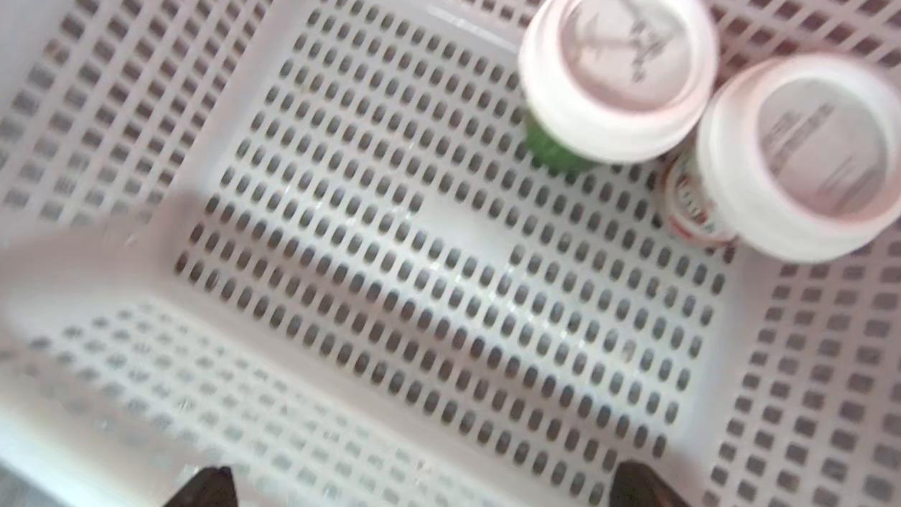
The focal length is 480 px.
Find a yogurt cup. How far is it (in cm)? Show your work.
Location: (619, 45)
Edge pixels: (520, 76), (717, 51)
Size in pixels = √((717 − 520)² + (76 − 51)²) = 199 px
Real size ≈ 7.1 cm
Depth = focal length × real size ÷ size in pixels = 480 × 7.1 ÷ 199 = 17.1 cm
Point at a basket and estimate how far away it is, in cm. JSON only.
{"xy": [217, 234], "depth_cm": 25.3}
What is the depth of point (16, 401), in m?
0.14
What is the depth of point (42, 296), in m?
0.19
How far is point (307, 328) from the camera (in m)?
0.24
